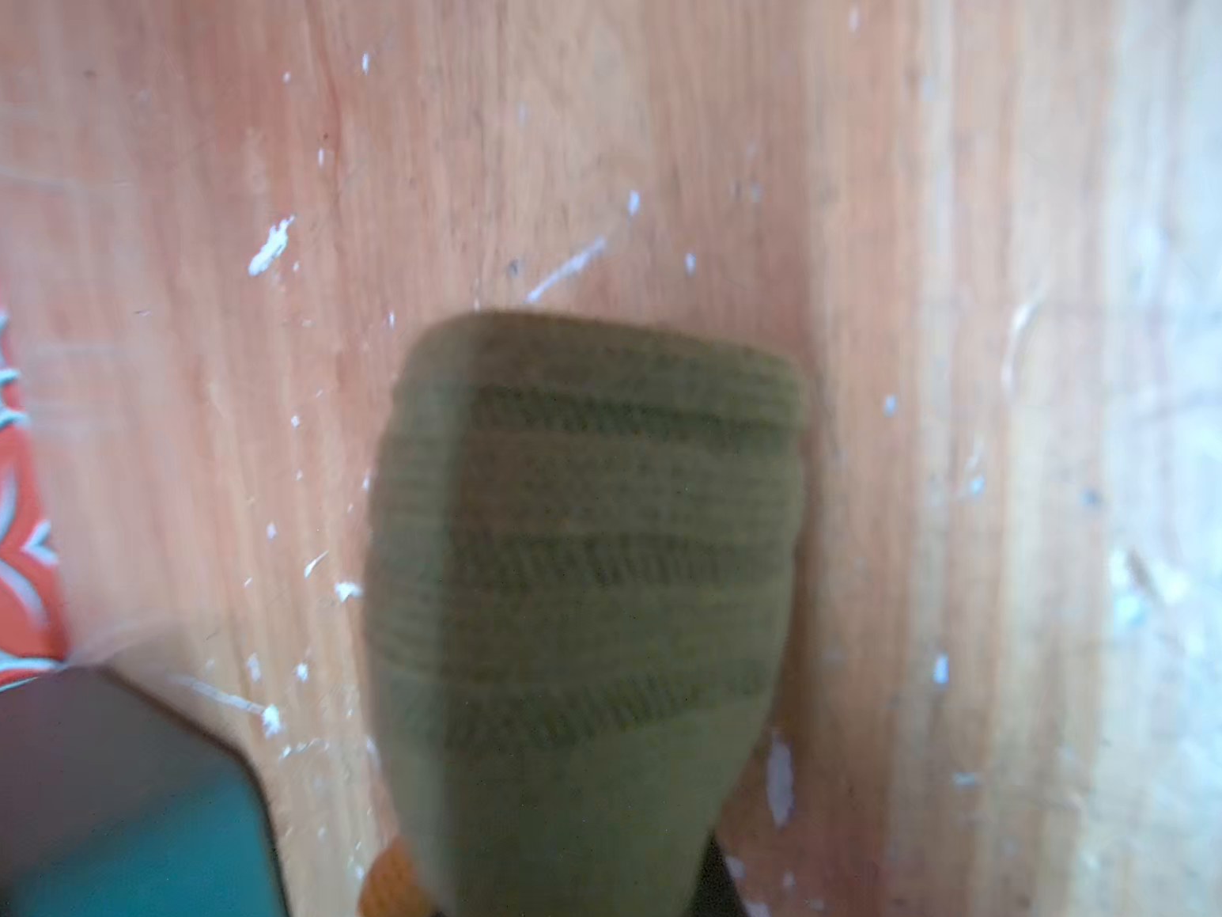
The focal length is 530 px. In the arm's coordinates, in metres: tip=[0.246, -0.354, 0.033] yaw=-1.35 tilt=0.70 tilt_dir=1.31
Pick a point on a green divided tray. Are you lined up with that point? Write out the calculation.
Green divided tray: at (97, 805)
Going straight down, the gripper lands at: (633, 708)
Error right in the image ≈ -0.222 m
Error up in the image ≈ -0.099 m
Image right, in the arm's axes = (cos(yaw), sin(yaw)) = (cos(-1.35), sin(-1.35)) = (0.219, -0.976)
Image up, in the arm's axes = (-sin(yaw), cos(yaw)) = (0.976, 0.219)
Move = error right × image right + error up × image up = -0.222 × (0.219, -0.976) + (-0.099) × (0.976, 0.219) = (-0.145, 0.195) m
New position = tip + move = (0.246, -0.354) + (-0.145, 0.195) = (0.101, -0.159) m
Distance to move = √((-0.145)² + 0.195²) = 0.243 m
Lined up (within 0.02 m)? 0.243 ≥ 0.02, so no
